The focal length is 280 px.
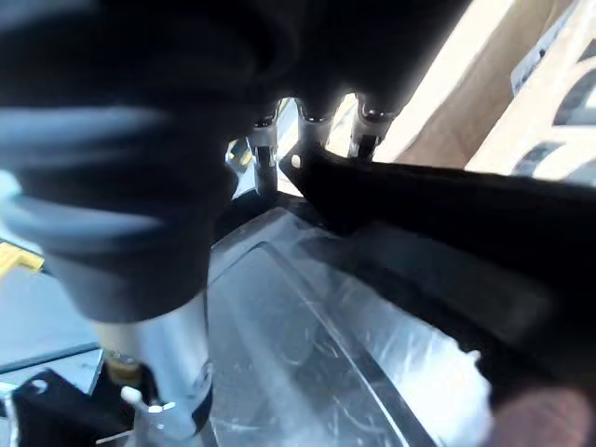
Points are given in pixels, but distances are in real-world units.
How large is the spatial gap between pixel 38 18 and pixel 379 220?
117mm

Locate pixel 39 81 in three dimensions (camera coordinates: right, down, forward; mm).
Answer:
(-36, -22, 40)

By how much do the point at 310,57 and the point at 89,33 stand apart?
4.4cm

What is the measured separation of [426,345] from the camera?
0.094 meters

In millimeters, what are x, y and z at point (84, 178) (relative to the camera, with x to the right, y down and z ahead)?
(-36, -10, 49)

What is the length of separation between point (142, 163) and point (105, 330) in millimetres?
45

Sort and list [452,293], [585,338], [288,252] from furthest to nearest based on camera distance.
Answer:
[288,252] > [452,293] > [585,338]

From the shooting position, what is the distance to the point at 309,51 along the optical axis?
0.205ft

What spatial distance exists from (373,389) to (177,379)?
6.3 centimetres

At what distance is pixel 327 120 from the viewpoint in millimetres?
114

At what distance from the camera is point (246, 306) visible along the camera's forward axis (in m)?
0.149

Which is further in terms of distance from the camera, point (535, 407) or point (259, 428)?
point (259, 428)

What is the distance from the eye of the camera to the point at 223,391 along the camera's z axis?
12.1 centimetres

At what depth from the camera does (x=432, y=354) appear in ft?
0.301

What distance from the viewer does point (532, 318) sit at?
0.083 m

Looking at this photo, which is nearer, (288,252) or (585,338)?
(585,338)

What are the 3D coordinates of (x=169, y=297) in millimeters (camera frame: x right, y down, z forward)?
(-29, 15, 69)

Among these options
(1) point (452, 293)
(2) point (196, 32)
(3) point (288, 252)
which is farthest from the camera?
(3) point (288, 252)

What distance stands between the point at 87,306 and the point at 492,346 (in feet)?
0.365

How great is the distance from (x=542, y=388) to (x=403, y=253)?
0.059 metres

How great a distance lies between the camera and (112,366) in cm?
7.4

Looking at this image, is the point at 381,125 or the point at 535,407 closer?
the point at 535,407

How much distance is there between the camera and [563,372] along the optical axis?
6.9 centimetres
